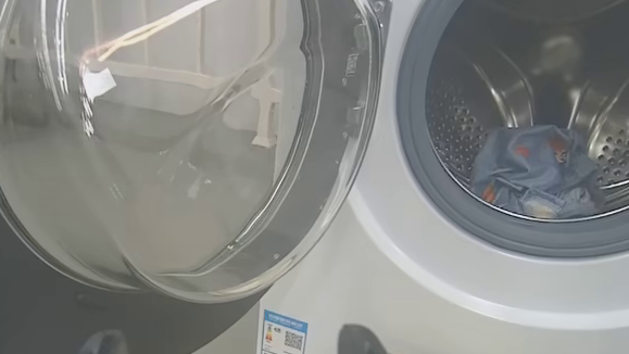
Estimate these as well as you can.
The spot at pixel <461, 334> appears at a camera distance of 63.0 cm.
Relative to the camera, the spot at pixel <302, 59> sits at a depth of 44.6 cm.
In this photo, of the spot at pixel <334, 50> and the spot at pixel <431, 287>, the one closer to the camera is the spot at pixel <334, 50>.
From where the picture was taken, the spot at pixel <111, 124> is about 31.1 cm away.
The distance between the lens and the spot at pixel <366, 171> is 62.5 cm.
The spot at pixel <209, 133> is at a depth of 39.2 cm.
